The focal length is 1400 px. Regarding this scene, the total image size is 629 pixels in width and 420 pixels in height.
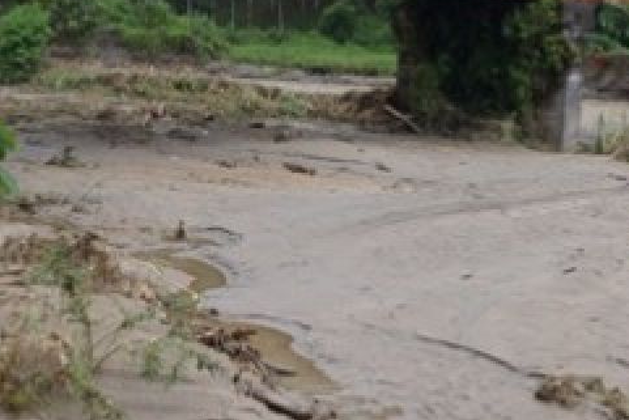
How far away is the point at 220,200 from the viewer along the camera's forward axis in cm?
1466

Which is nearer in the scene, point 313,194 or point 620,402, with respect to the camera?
point 620,402

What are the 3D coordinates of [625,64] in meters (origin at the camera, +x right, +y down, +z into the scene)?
(8.46, -3.97, 37.47)

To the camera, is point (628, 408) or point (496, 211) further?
point (496, 211)

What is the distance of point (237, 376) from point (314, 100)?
949 inches

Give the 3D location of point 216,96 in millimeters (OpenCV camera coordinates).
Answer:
(-2001, -2356, 29460)

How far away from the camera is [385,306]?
9747 mm

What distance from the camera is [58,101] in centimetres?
2766

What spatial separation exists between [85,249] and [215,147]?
11104mm

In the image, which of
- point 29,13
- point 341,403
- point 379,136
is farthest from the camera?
point 29,13

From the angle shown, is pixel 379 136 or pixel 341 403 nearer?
pixel 341 403

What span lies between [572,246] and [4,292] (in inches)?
215

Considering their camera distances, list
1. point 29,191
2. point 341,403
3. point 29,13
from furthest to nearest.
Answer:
point 29,13 > point 29,191 > point 341,403

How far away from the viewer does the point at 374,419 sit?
723 centimetres

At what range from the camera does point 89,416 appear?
20.2 ft

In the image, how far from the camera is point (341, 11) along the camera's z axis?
202 feet

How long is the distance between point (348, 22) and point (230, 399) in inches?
2188

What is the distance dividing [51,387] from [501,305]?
13.8 ft

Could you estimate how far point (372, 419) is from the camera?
7.22m

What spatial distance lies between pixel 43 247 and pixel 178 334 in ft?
8.69

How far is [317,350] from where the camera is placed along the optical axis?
336 inches

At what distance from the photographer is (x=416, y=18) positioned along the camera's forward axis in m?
26.0

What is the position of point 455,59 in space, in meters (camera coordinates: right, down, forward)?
(2.58, -2.76, 25.54)
